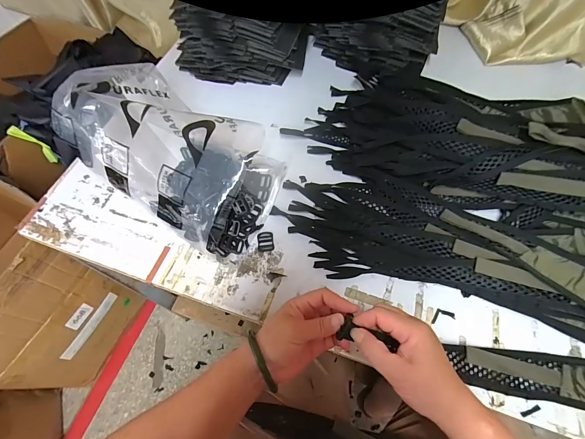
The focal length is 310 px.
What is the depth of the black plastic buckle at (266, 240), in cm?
50.6
